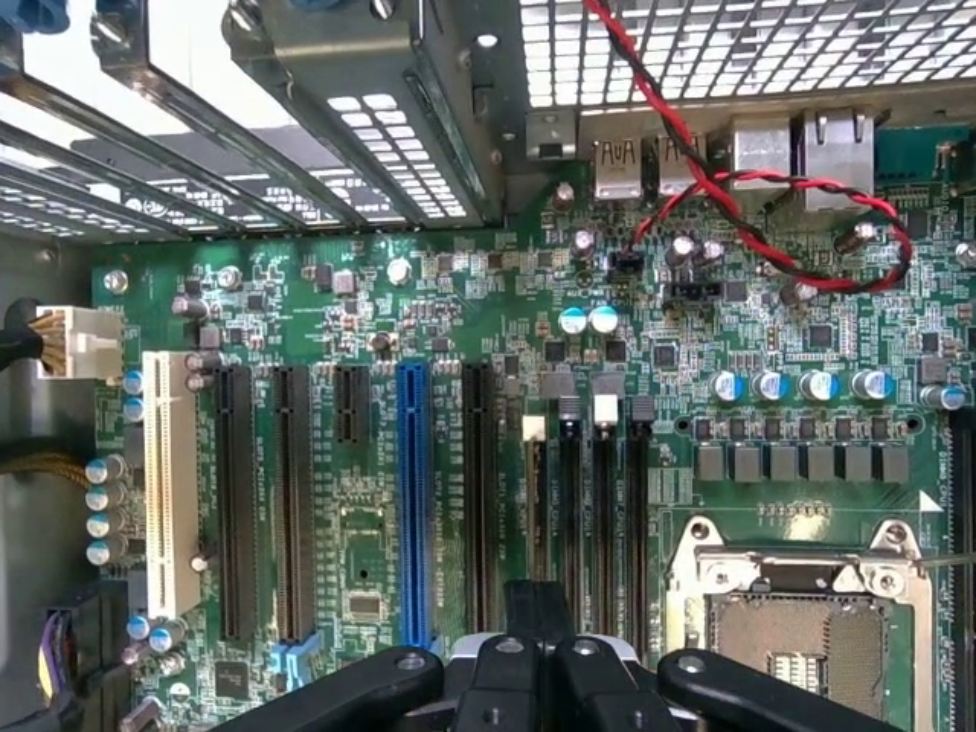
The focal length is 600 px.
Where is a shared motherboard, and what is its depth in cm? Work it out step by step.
Position in the image: (360, 430)
Opposite edges: (98, 435), (952, 436)
Size in pixels = √((952 - 98)² + (436 - 435)²) = 854 px
Physical size ≈ 27.6 cm
Depth = focal length · physical size / size in pixels = 600 · 27.6 / 854 = 19.4 cm
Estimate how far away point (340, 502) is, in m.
0.20
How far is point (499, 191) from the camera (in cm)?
17.8
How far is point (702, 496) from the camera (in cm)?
18.6
